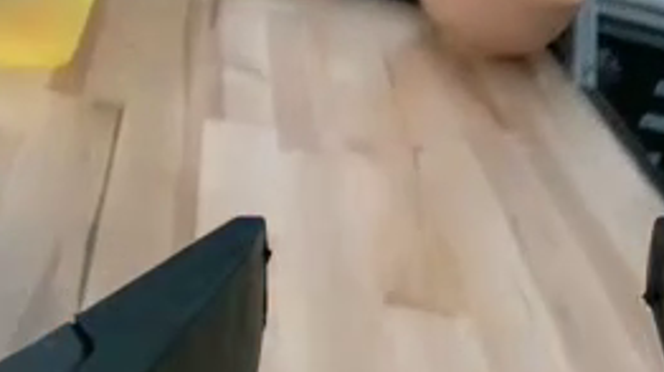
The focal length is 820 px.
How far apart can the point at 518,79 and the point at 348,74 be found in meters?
0.17

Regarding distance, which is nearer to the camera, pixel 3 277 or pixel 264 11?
pixel 3 277

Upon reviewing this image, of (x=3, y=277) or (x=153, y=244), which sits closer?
(x=3, y=277)

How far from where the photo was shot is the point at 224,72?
0.54 meters

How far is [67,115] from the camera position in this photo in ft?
1.48

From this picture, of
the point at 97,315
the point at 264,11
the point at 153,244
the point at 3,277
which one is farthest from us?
the point at 264,11

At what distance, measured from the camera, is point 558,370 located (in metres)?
0.38

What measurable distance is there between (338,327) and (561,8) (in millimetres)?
385

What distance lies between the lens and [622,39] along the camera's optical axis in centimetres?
80.1

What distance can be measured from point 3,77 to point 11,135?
57mm

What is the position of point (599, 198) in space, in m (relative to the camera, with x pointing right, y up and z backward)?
(0.177, -0.008, -0.533)

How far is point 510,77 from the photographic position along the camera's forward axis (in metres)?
0.67

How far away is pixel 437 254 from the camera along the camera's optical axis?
17.05 inches

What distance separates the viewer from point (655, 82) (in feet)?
2.70

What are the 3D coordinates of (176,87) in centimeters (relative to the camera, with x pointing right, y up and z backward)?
(-9.4, 6.1, -50.6)

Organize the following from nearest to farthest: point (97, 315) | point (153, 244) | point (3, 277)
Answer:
point (97, 315) → point (3, 277) → point (153, 244)

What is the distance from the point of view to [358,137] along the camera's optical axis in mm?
516

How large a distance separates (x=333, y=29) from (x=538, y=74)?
0.600ft

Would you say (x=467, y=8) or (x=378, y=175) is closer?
(x=378, y=175)

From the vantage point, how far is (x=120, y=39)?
0.54m

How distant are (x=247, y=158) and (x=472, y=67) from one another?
0.905ft

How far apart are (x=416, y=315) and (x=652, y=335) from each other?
131 millimetres

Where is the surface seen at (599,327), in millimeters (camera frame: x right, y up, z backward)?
(137, -72, -417)
